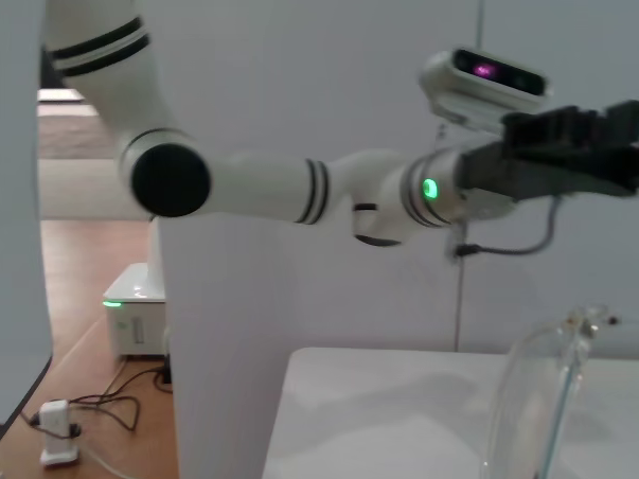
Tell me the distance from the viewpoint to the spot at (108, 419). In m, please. It's roughly 1.790 m from the lens.
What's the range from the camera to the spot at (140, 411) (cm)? Roughly 182.8 cm from the viewpoint.
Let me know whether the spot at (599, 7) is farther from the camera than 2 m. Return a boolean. false
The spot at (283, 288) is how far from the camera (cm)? About 84.3 cm.
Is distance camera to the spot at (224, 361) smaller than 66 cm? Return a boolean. false
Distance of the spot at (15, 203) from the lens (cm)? 30.8 cm, roughly.
